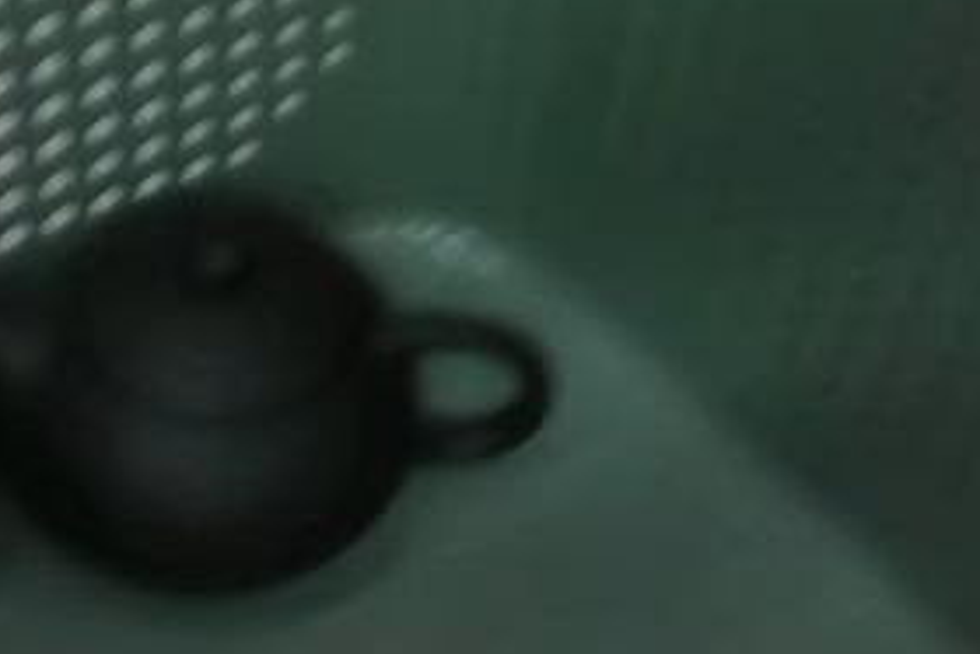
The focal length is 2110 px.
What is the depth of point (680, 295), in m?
0.41
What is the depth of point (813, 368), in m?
0.38
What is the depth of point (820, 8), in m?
0.35
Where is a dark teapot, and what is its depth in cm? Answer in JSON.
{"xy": [201, 393], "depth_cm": 35.0}
